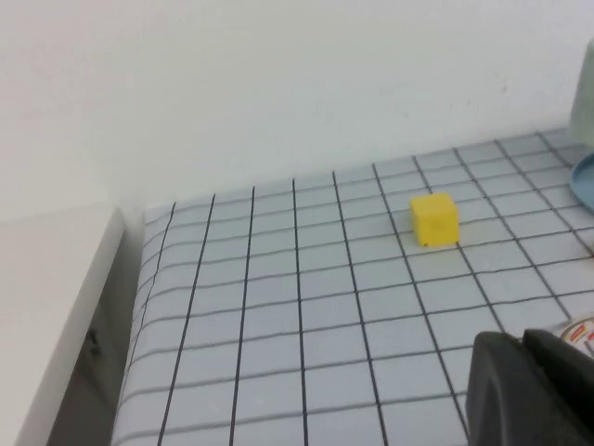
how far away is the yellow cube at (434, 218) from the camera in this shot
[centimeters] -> It's about 49.8cm away.
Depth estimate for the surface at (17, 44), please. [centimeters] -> Looks like 58.4cm.
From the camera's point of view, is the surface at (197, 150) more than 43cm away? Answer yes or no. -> yes
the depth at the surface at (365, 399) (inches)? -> Looks like 14.7in.
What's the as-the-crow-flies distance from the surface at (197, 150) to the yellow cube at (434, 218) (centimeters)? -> I'd say 29.9cm.
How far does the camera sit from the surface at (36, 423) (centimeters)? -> It's 40.8cm away.
